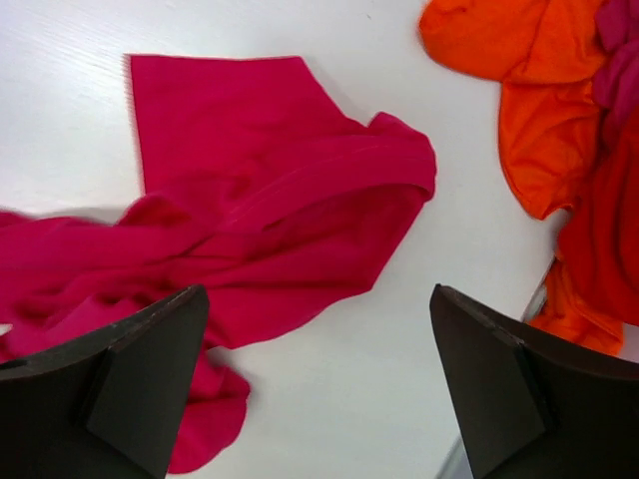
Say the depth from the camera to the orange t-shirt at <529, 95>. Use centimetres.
~34.5 cm.
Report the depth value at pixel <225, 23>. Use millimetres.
~301 mm.
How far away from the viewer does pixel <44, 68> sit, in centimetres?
~28.6 cm.
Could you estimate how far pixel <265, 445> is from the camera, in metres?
~0.385 m.
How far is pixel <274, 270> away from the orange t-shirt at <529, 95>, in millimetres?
~272 mm.
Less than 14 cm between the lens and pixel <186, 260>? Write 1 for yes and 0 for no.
0
